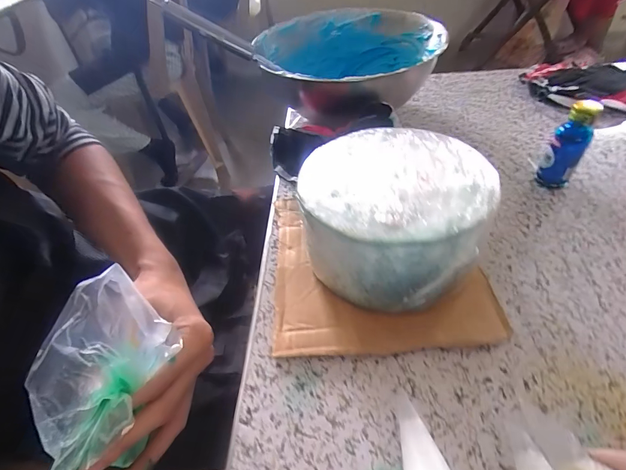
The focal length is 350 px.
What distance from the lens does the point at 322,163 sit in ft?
0.940

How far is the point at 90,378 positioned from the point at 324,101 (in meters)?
0.337

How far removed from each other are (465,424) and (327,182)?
0.618 feet

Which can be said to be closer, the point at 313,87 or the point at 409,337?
the point at 409,337

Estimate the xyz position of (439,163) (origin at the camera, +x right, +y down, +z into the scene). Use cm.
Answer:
(9.9, -5.5, 27.2)

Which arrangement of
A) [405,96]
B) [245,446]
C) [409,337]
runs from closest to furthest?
1. [245,446]
2. [409,337]
3. [405,96]

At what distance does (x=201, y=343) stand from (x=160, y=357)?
4.3 cm

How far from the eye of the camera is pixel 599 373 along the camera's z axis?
9.36 inches

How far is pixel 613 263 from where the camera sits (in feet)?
0.970

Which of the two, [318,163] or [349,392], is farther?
[318,163]

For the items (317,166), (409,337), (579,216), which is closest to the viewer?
(409,337)

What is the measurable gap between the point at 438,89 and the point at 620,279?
36.5 centimetres

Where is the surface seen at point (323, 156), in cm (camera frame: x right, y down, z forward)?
(0.9, -6.6, 29.5)

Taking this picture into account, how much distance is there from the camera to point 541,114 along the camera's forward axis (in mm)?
464

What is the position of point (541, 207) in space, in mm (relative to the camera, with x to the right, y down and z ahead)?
(228, -27, 348)

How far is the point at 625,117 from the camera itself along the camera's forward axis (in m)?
0.442

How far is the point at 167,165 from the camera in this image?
4.792 ft

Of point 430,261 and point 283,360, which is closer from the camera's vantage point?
point 430,261

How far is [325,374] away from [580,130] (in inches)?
12.21

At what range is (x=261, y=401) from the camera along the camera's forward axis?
243 millimetres

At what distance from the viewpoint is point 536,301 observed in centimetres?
27.8

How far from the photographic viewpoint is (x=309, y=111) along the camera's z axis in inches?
17.06

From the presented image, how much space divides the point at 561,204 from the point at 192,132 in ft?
5.031
